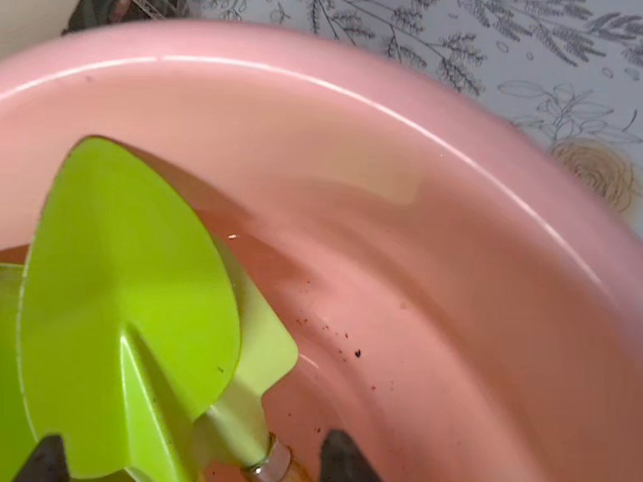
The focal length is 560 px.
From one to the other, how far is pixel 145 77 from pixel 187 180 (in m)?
0.040

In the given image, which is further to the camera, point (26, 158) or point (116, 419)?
point (116, 419)

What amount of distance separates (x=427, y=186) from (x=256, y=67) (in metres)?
0.041

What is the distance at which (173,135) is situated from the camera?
137 millimetres

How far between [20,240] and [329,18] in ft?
0.756

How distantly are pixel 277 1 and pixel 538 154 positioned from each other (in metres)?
0.254

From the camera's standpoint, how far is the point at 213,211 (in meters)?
0.167

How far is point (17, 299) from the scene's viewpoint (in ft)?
0.494

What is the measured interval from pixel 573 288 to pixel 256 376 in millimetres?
105

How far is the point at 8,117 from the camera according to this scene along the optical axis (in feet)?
0.385

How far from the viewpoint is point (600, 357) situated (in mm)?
115

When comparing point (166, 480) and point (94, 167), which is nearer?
point (94, 167)

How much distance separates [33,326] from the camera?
0.466 feet

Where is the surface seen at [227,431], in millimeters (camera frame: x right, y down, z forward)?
(-32, 57, 191)

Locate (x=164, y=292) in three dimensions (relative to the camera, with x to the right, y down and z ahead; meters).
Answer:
(-0.046, 0.014, 0.162)

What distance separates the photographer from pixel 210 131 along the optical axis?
0.442 ft

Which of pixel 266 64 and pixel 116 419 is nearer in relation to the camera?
pixel 266 64

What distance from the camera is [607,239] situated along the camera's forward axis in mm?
106

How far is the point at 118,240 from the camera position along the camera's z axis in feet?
0.486

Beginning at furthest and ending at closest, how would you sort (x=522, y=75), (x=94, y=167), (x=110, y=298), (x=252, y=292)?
(x=522, y=75), (x=252, y=292), (x=110, y=298), (x=94, y=167)

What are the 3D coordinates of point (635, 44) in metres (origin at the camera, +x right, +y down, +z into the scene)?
(0.152, -0.094, 0.315)

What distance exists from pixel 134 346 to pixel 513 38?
252 mm

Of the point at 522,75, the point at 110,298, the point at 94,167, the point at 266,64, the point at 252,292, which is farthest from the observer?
the point at 522,75
